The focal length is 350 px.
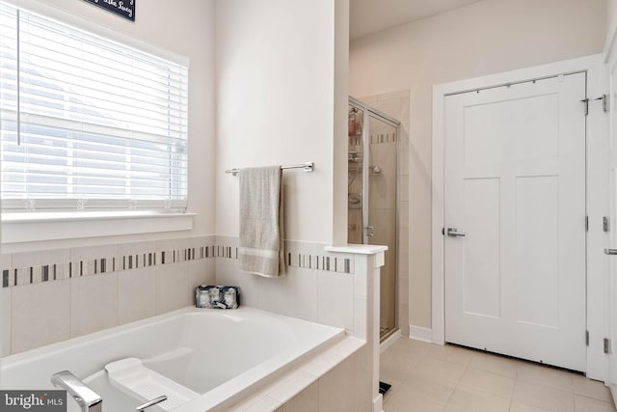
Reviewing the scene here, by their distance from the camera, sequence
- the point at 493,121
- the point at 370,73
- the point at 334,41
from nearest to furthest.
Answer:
1. the point at 334,41
2. the point at 493,121
3. the point at 370,73

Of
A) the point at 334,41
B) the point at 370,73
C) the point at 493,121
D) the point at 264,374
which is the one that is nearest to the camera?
the point at 264,374

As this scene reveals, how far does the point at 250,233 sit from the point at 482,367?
6.14 ft

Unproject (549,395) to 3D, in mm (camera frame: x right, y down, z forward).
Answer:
(1449, 1134, 2086)

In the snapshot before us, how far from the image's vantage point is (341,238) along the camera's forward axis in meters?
1.95

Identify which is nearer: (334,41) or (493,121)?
(334,41)

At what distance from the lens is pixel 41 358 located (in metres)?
1.47

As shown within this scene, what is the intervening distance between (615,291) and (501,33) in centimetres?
190

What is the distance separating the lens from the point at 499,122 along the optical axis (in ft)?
8.54

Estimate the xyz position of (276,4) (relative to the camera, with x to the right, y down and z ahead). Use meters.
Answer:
(-0.19, -1.21, 2.08)

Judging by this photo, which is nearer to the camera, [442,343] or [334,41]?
[334,41]

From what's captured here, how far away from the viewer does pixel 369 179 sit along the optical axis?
2.72 m

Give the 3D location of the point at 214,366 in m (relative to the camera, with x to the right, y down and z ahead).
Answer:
(-0.52, 0.88, 1.91)

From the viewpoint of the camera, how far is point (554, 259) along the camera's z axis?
2402mm

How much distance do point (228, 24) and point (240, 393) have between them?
7.14ft

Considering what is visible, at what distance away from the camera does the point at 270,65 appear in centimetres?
211

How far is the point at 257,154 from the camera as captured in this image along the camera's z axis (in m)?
2.18

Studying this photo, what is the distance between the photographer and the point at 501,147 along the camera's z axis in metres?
2.60

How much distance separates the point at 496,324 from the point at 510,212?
0.85m

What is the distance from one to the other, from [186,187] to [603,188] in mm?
2668

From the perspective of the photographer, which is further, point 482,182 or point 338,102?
point 482,182

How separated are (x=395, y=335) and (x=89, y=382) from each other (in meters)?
2.22

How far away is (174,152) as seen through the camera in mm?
2158
